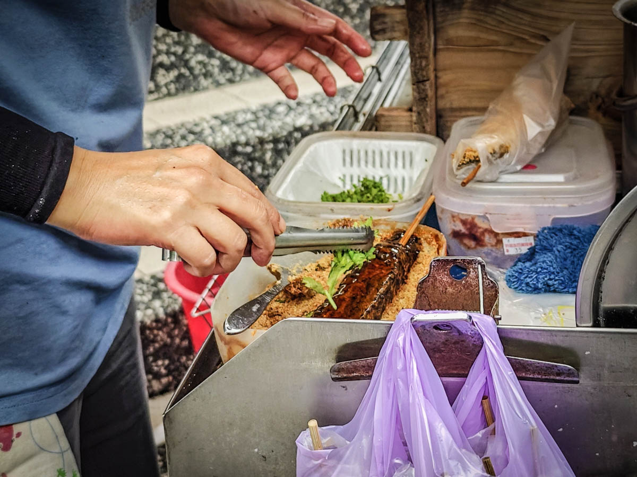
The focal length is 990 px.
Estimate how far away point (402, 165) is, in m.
1.023
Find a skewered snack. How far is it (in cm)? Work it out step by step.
Position in the image: (373, 282)
Edges: (319, 317), (419, 239)
Apparent size = sqrt((419 - 319)^2 + (317 - 239)^2) = 127 px
True size ≈ 10.3 cm
Depth = focal length * true size / apparent size = 990 * 10.3 / 127 = 80.3 cm
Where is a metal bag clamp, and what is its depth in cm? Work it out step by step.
Position in the image: (456, 327)
Edges: (351, 344), (578, 373)
Apparent size = sqrt((578 - 351)^2 + (373 - 344)^2) = 229 px
True size ≈ 14.5 cm
Depth = focal length * true size / apparent size = 990 * 14.5 / 229 = 62.7 cm
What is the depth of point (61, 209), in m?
0.598
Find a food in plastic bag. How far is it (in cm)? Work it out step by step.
Position in the image: (519, 117)
Edges: (464, 184), (573, 25)
Apparent size = sqrt((573 - 464)^2 + (184 - 25)^2) = 193 px
True size ≈ 17.5 cm
Depth = focal length * true size / apparent size = 990 * 17.5 / 193 = 89.8 cm
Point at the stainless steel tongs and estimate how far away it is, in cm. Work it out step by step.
Position in the image: (309, 241)
Edges: (162, 255), (372, 236)
Apparent size = sqrt((372 - 162)^2 + (255 - 236)^2) = 211 px
True size ≈ 15.2 cm
Depth = focal length * true size / apparent size = 990 * 15.2 / 211 = 71.3 cm
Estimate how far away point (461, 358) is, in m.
0.618
